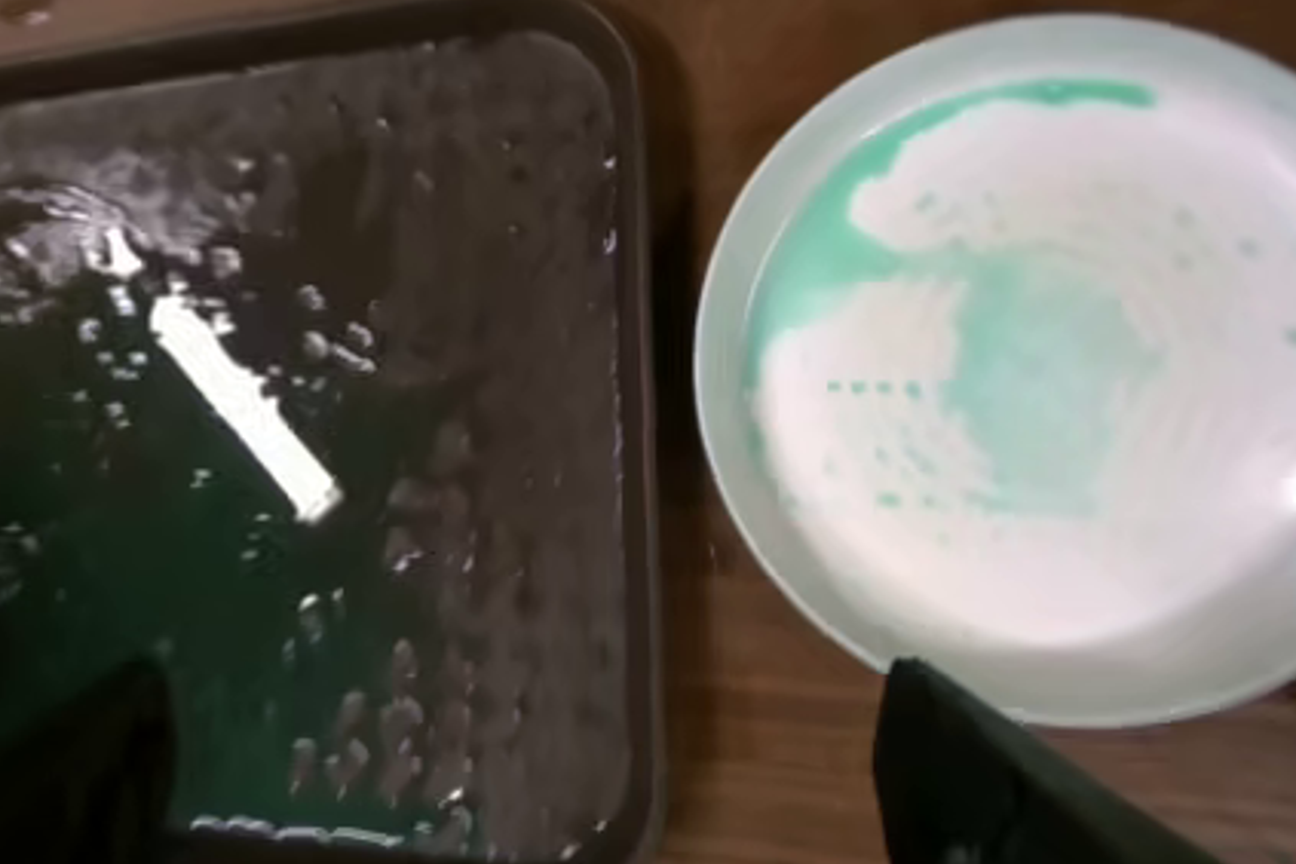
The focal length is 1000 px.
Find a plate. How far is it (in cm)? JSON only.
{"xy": [1086, 375], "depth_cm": 27.5}
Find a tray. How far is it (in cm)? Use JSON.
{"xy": [166, 433], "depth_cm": 36.1}
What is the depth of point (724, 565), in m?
0.301
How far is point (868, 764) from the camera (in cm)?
28.3
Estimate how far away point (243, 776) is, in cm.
33.6
